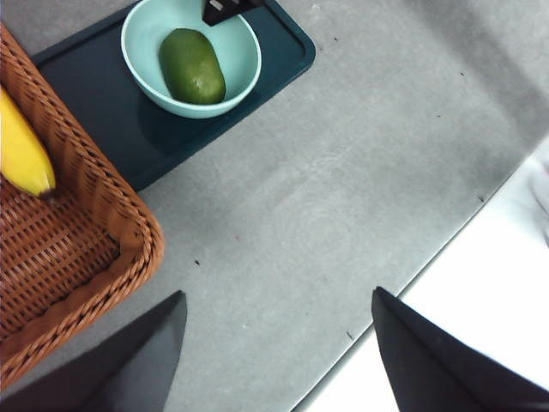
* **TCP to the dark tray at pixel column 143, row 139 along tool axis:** 11 inches
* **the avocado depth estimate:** 14 inches
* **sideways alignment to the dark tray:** 5 inches to the left
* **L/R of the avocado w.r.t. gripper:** left
